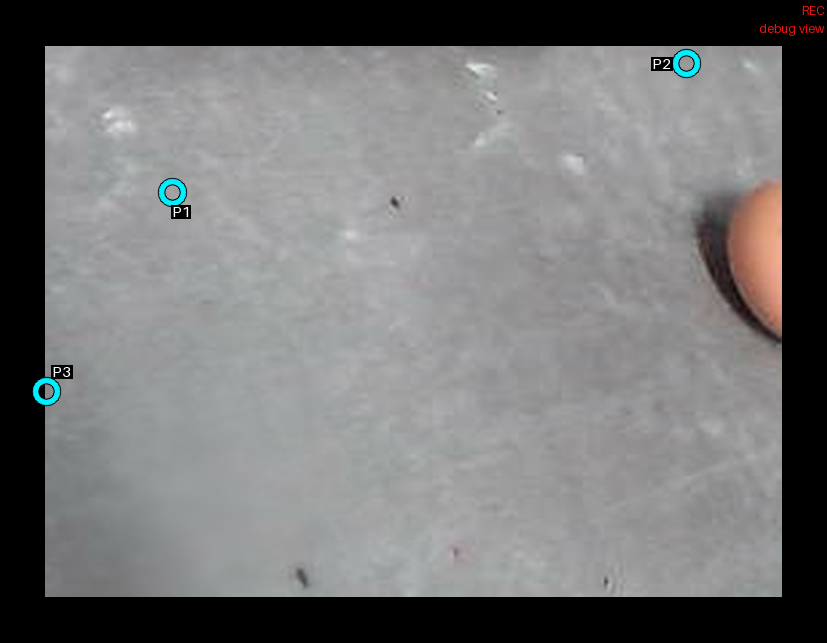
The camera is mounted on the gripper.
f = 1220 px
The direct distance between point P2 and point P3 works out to 272mm.
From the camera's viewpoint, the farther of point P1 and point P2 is point P2.
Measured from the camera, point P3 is 310mm away.
